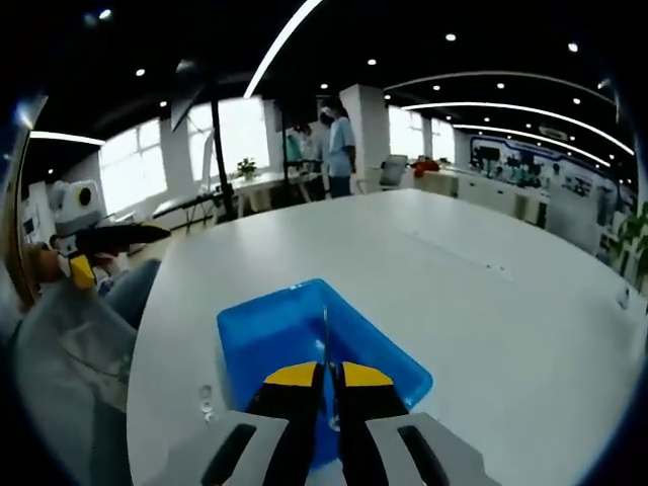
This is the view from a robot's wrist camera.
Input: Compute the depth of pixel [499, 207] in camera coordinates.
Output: About 1.72 metres.
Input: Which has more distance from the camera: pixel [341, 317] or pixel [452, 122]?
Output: Pixel [452, 122].
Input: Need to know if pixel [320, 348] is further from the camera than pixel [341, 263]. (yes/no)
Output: No.
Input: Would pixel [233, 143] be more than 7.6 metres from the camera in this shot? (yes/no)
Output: No.
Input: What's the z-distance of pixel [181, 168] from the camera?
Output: About 3.11 metres.
